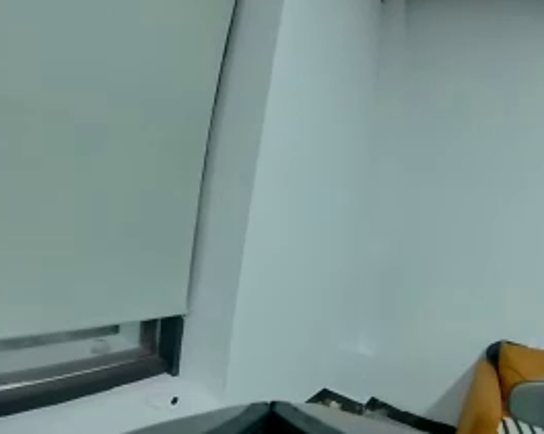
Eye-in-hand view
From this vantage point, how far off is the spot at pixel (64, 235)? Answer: 70.9 cm
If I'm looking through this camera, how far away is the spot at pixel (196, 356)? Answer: 105.0 cm
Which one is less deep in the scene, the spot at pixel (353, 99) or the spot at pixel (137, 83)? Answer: the spot at pixel (137, 83)
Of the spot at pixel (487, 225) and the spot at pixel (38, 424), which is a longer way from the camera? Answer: the spot at pixel (487, 225)
